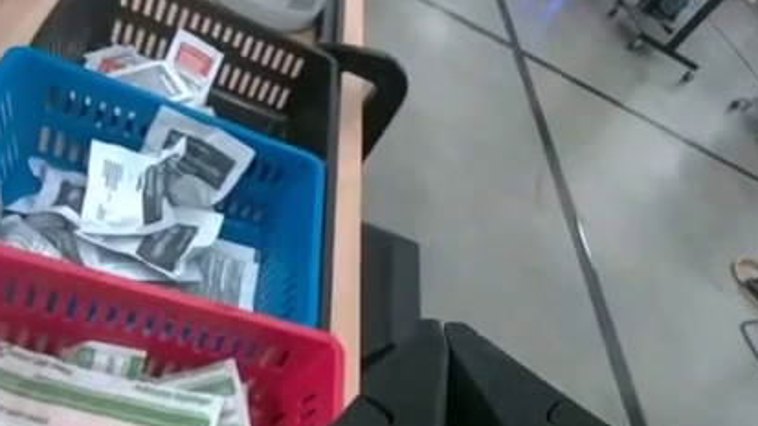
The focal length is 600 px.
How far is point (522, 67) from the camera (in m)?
3.111
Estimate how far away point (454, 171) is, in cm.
217.2
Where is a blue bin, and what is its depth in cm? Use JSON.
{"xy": [48, 105], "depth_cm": 28.2}
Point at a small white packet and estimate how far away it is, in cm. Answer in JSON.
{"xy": [215, 160], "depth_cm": 30.4}
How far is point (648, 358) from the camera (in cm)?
203.5
